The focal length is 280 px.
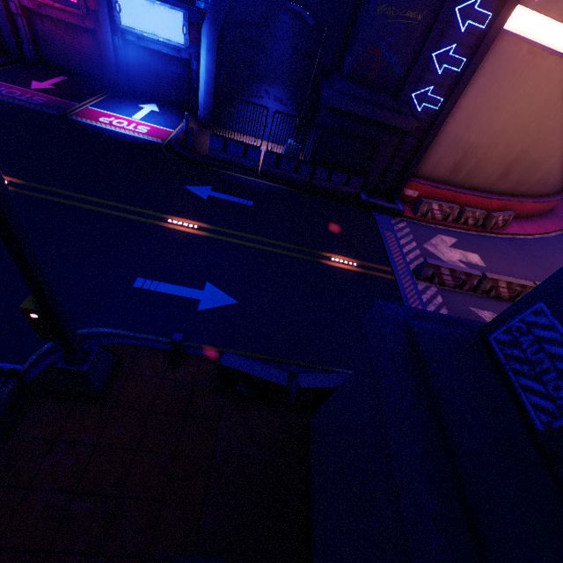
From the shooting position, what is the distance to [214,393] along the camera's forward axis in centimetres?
628

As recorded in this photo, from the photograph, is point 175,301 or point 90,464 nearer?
point 90,464

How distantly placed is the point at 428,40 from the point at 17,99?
18.4 metres

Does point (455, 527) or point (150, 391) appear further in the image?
point (150, 391)

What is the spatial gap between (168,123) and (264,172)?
6624mm

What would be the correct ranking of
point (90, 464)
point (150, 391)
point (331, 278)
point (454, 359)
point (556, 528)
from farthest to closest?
1. point (331, 278)
2. point (150, 391)
3. point (90, 464)
4. point (454, 359)
5. point (556, 528)

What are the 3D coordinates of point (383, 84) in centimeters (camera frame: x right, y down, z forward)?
(450, -867, 1235)

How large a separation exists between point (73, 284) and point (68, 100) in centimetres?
1297

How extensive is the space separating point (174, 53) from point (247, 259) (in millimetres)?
14774

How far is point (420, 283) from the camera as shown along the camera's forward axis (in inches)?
451

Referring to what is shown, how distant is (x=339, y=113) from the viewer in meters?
12.9

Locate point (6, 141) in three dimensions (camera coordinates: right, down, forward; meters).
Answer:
(-10.64, -5.43, 10.89)

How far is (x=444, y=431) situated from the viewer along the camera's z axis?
266 cm

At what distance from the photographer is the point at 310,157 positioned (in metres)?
13.6

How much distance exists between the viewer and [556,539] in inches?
76.2

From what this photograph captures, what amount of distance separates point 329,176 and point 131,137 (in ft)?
32.2

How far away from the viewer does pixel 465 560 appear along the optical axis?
6.75 ft

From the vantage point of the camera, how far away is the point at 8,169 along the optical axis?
984 cm

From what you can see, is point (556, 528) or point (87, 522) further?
point (87, 522)

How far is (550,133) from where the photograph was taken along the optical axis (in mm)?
14953

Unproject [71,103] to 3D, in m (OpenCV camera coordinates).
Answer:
(-10.73, -9.11, 14.40)

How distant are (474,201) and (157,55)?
20.6 meters

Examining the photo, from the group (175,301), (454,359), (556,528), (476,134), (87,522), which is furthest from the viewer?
(476,134)
